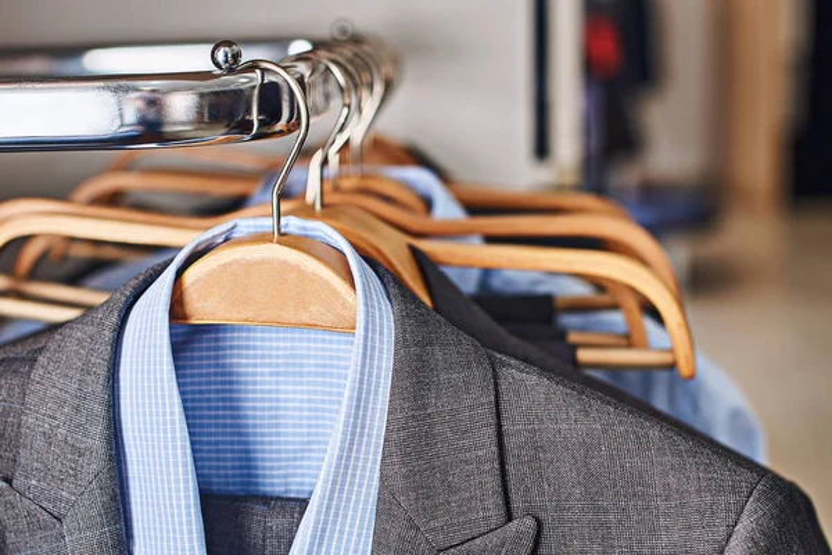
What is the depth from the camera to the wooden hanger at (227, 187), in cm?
113.1
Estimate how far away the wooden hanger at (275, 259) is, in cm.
77.9
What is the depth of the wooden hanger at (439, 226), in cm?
97.0
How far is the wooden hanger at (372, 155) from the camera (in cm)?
112.6
